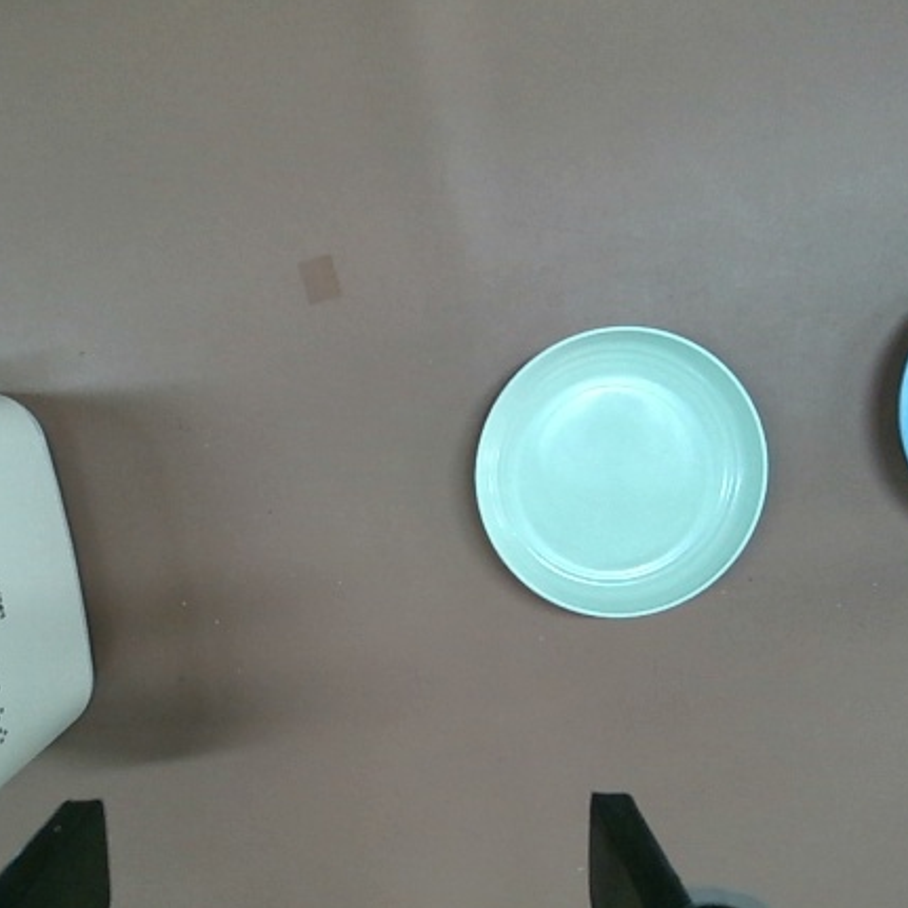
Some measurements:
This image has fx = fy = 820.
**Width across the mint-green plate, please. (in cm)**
19.8

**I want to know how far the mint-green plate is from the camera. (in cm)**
56.9

